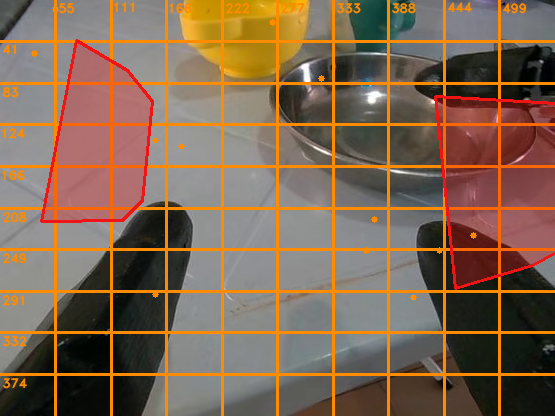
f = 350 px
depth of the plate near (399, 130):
0.252 metres
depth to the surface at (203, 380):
0.124 metres
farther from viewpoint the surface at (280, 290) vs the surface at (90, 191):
the surface at (90, 191)
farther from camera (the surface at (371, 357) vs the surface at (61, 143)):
the surface at (61, 143)
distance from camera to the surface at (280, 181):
0.208 metres
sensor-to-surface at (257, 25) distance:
0.268 metres
